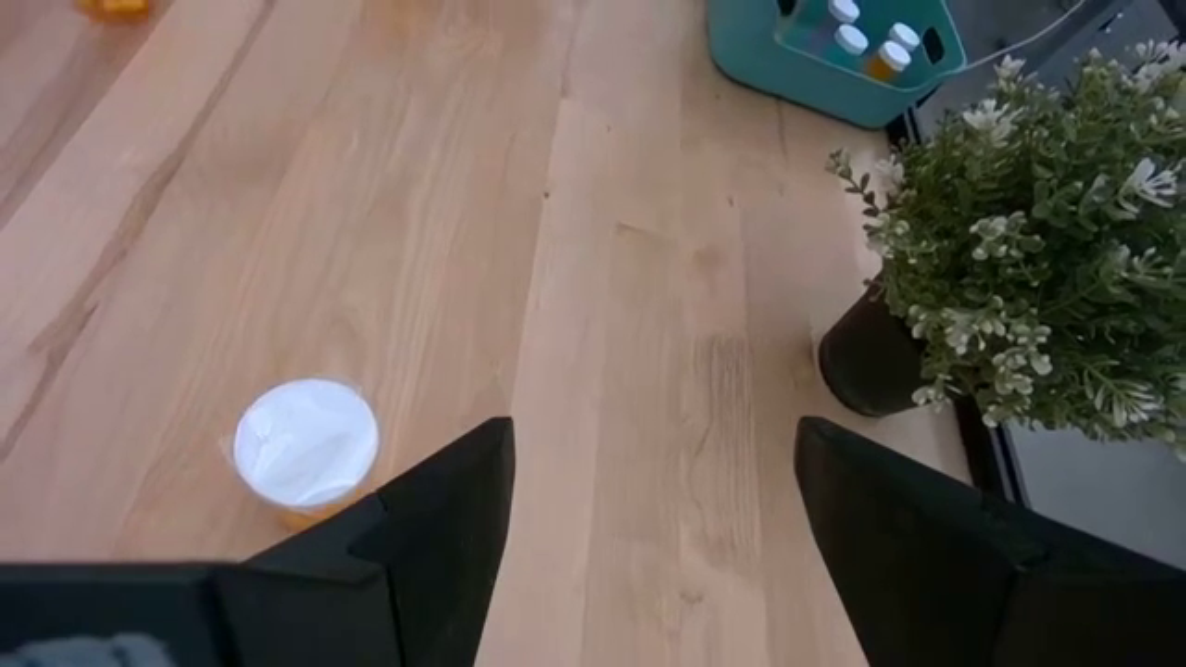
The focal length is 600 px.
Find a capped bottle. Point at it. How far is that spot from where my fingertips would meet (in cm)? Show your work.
Where the fingertips would meet: pixel (653, 439), depth ≈ 10.9 cm
Capped bottle: pixel (306, 445), depth ≈ 20.1 cm
Ahead = object depth - fingertip depth = 20.1 - 10.9 = 9.2 cm
Right of the fingertips ≈ -10.7 cm
Down from the fingertips ≈ 1.8 cm
Total distance = √(ahead² + right² + down²) = √(9.2² + (-10.7)² + 1.8²) = 14.2 cm
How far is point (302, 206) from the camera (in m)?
0.315
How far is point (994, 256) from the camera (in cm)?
23.7
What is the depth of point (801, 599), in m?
0.304
